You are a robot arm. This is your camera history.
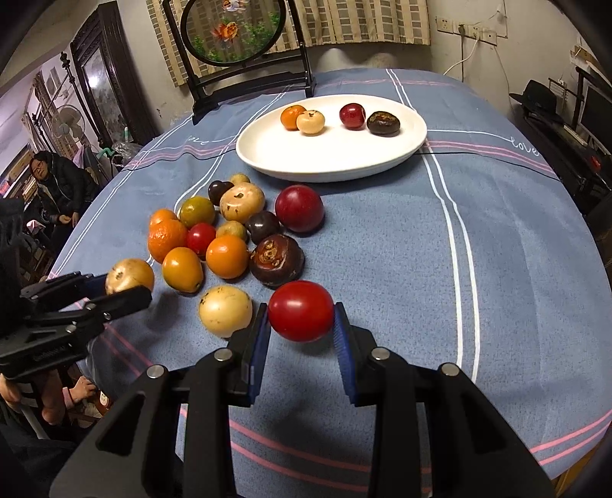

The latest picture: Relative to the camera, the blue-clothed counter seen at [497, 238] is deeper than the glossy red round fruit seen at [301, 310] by 1.9 inches.
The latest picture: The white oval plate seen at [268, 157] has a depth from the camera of 11.6 inches.
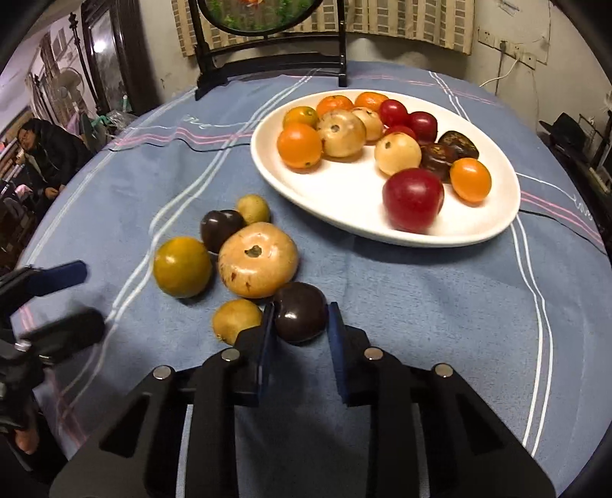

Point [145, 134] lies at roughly 12.9 inches from the camera.
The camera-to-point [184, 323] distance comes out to 5.1 inches.
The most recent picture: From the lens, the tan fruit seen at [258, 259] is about 4.9 inches away.
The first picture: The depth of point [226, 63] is 18.7 inches.
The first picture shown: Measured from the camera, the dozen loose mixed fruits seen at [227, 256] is 6.9 inches away.
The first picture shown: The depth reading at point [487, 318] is 4.7 inches.
